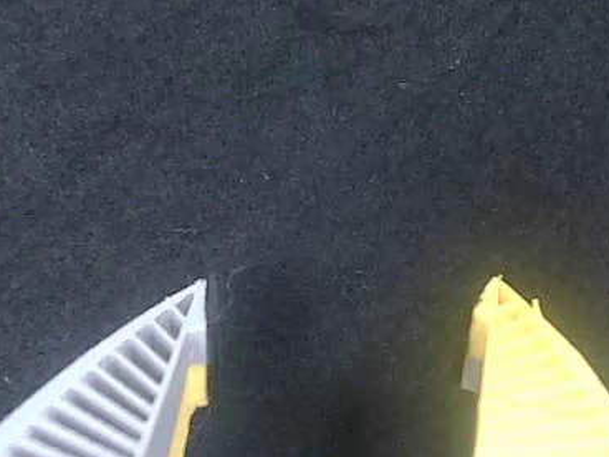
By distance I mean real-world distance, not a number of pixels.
spatial distance the spot at 522,275 to the spot at 224,232:
2.8 inches
the spot at 262,293 → the spot at 502,424 length:
2.7 inches
the spot at 502,424 distance from viewpoint:
4.0 inches
distance camera to the spot at 224,232:
6.1 inches
the spot at 522,275 vs the spot at 129,451 closest:
the spot at 129,451
camera depth of the spot at 419,307:
6.6 inches
